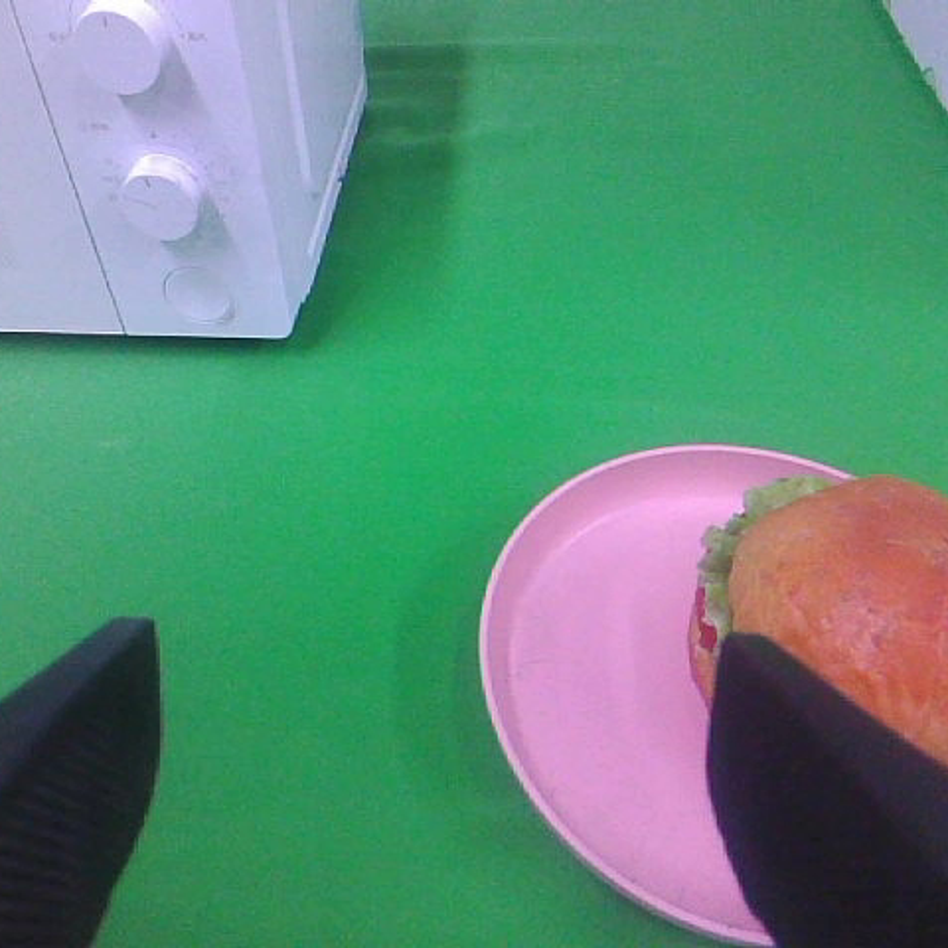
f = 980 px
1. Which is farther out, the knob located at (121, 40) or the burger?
The knob is the more distant one.
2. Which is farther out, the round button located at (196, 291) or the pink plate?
The round button is the more distant one.
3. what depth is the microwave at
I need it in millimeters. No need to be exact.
474 mm, roughly.
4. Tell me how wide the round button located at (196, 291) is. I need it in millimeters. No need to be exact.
My estimate is 35 mm.
